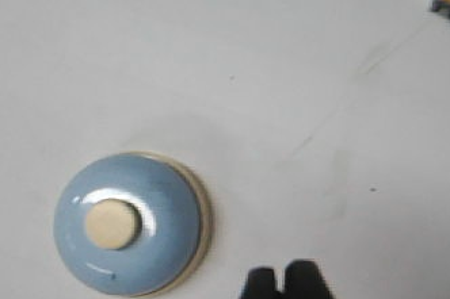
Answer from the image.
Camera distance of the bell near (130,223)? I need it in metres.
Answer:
0.257 m.
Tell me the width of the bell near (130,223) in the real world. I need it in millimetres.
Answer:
64 mm.
